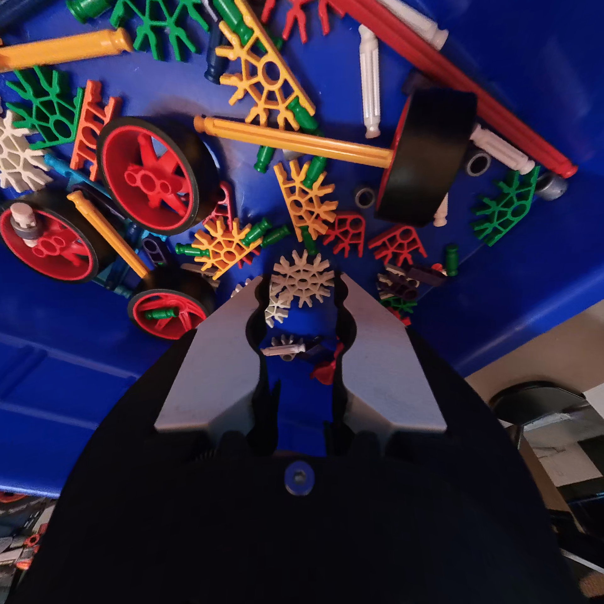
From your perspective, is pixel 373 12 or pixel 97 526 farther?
pixel 373 12

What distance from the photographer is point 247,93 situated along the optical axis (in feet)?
0.328

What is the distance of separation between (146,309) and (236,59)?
0.123 metres

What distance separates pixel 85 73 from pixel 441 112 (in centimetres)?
12.9

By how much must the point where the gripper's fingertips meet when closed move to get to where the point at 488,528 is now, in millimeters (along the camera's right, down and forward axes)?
(32, 54, -109)

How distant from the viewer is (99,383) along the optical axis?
12.7 cm

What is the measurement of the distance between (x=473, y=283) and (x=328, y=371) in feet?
0.359

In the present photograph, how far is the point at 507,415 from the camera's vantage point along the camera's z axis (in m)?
0.245

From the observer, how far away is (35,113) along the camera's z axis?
0.327ft

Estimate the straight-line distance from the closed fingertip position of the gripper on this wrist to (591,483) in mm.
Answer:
2854

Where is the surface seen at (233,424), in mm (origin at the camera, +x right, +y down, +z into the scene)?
(-18, 32, 67)

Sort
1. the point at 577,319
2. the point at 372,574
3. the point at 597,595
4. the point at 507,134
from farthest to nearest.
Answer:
the point at 597,595 > the point at 577,319 > the point at 507,134 > the point at 372,574

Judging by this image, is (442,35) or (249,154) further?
(249,154)

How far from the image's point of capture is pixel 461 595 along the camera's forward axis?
1.45 inches

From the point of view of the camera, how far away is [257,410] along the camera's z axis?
0.073 meters

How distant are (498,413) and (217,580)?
294 mm

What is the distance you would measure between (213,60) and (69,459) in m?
0.166

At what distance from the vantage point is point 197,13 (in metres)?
0.083

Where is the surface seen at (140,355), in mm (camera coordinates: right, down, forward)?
(-92, 31, 145)

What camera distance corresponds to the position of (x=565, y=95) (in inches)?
3.52

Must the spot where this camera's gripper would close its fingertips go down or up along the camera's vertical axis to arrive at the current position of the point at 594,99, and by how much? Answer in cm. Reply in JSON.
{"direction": "up", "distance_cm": 5.4}

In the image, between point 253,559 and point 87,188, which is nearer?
point 253,559

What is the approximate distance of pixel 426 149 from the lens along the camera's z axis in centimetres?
7.5

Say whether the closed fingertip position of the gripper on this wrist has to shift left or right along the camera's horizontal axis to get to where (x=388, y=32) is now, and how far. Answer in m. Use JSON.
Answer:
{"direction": "right", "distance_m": 0.028}

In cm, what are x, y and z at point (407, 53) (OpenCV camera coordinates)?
(3.6, -8.4, 8.6)

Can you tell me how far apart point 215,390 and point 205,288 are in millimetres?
85

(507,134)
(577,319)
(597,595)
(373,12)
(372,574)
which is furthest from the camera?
(597,595)
